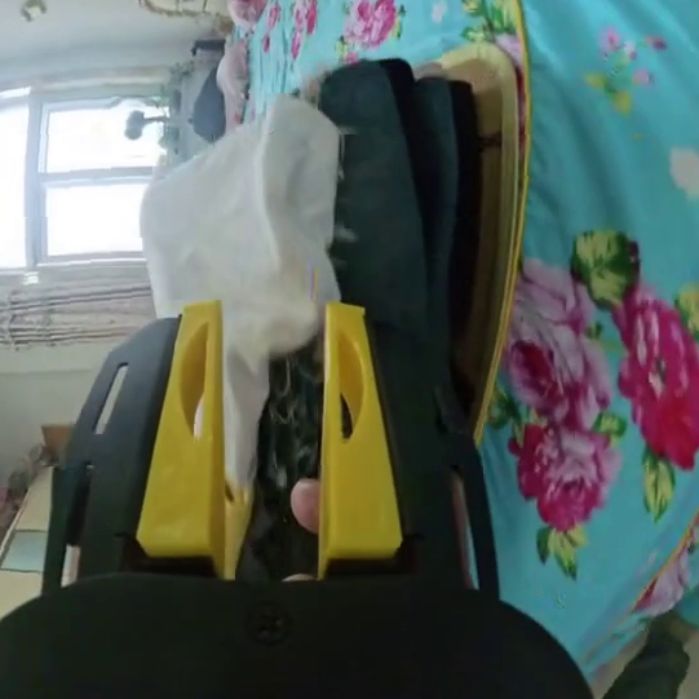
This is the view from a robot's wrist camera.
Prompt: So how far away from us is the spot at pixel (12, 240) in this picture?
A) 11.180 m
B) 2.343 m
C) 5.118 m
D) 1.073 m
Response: B

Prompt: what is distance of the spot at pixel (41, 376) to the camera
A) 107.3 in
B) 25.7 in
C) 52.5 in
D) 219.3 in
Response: A

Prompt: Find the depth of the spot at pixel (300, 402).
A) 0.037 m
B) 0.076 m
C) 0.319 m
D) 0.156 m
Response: C

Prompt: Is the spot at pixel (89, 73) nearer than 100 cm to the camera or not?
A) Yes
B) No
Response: B

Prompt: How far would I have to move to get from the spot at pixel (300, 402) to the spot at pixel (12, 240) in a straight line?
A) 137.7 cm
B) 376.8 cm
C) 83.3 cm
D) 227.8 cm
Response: B

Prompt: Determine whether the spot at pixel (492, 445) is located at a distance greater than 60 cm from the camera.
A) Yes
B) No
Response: B

